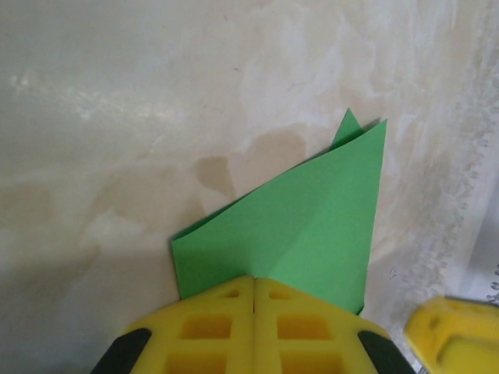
Depth of the green sheet at pixel (299, 231) from the viewer, in cm? A rough figure will do.
Answer: 10 cm.
Looking at the image, is the green sheet at pixel (299, 231) situated on the gripper's left or right?
Answer: Right.
In the wrist camera's image, what's the vertical gap between the green sheet at pixel (299, 231) and the gripper's pointing direction, in cm? A rough figure will do.
Answer: Up by 1 cm.
